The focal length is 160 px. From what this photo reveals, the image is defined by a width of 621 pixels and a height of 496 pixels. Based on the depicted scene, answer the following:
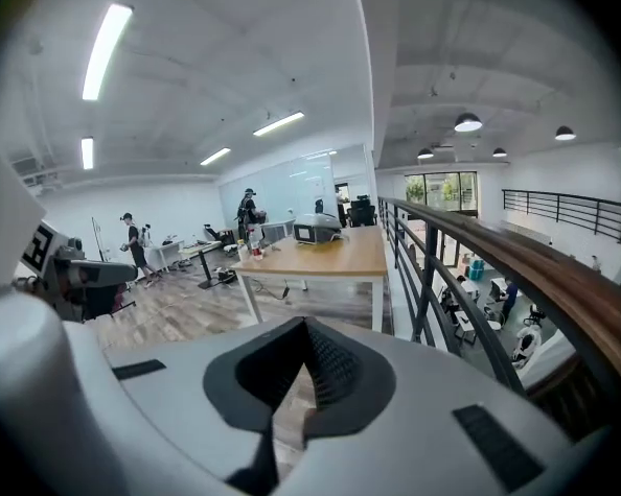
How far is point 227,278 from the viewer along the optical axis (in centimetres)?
258.1

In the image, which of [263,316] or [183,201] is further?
[183,201]

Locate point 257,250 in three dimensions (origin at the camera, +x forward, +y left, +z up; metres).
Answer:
(1.109, 0.381, -0.017)

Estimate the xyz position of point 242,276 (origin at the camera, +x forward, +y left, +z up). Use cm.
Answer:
(108.8, 49.5, -20.8)

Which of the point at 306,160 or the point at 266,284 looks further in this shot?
the point at 306,160

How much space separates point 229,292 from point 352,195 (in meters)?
5.550

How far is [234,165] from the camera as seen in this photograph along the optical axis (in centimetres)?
478.5

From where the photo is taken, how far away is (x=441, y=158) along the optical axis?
422.0cm

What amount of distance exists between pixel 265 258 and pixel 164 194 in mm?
5313

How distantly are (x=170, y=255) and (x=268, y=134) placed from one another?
4.783 metres

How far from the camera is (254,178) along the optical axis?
15.296 feet

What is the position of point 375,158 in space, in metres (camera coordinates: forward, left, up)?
(3.760, -1.790, 2.428)

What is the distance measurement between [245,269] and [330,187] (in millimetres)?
3513

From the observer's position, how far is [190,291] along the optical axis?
240.7 centimetres

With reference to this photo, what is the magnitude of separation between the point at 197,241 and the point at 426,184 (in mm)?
7603

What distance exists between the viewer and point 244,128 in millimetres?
3655

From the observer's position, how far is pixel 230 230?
508.4 centimetres

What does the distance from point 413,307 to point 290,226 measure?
331.2 cm

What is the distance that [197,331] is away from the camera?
144.9cm

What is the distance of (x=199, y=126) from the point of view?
2.999 meters

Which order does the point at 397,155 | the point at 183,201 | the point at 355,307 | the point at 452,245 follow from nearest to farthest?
the point at 355,307 < the point at 183,201 < the point at 397,155 < the point at 452,245

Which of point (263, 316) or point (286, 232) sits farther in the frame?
point (286, 232)

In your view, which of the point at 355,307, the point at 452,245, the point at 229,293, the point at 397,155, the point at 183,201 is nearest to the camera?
the point at 355,307
